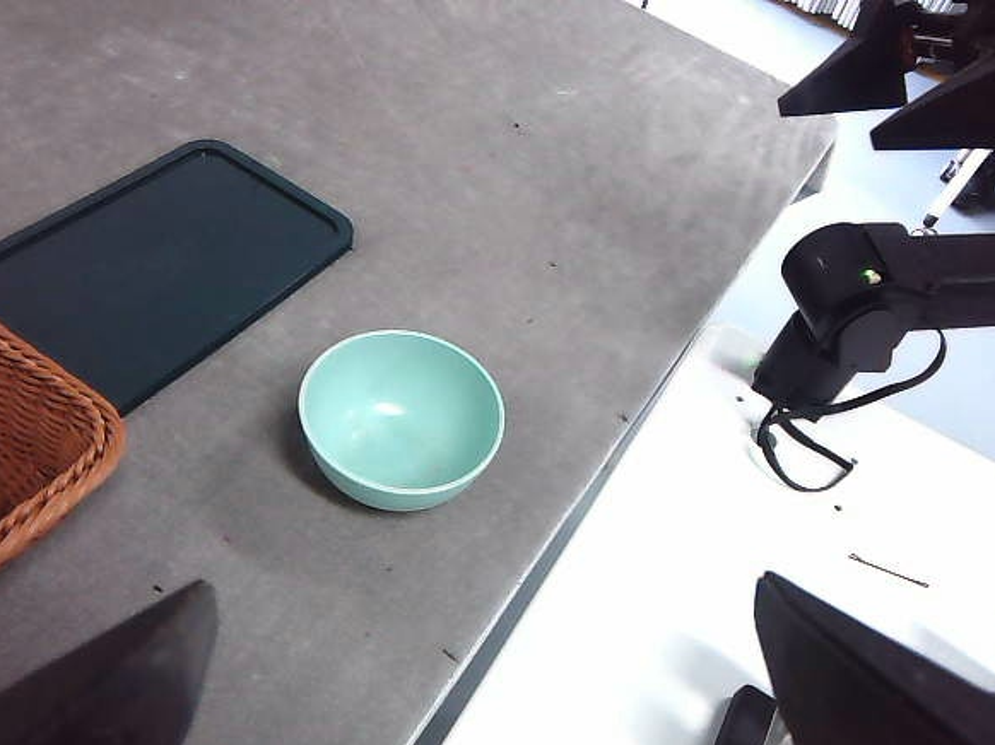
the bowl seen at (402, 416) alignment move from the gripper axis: Left by 5.8 cm, down by 11.1 cm.
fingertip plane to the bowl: 37.3 cm.
